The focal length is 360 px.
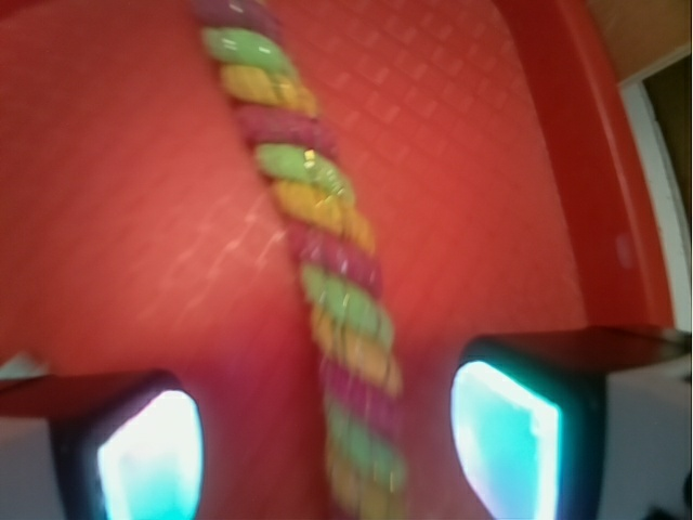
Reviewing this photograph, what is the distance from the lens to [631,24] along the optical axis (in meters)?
0.08

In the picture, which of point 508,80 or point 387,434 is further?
point 508,80

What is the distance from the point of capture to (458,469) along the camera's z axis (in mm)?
89

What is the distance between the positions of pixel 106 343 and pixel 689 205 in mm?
190

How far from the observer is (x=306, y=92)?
0.08 metres

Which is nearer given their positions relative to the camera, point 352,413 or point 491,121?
point 352,413

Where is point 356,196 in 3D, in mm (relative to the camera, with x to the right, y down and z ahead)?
(7, -17, 91)

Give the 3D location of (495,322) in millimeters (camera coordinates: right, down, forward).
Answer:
(44, 15, 93)

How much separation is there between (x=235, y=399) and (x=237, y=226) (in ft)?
0.13

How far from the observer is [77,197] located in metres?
0.08

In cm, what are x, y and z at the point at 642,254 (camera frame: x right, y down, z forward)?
(8.0, -0.3, 8.5)

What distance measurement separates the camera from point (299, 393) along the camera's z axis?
3.33 inches

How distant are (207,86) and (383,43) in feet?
0.16

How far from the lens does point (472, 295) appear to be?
3.64 inches

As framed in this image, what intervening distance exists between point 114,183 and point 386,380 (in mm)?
78

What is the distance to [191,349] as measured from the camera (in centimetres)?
8.2

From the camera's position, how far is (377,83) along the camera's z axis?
3.74 inches

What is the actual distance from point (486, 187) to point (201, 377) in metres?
0.09

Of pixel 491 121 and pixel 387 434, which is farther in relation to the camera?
pixel 491 121

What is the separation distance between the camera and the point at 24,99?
0.08 metres

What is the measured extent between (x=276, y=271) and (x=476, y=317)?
5.3 cm
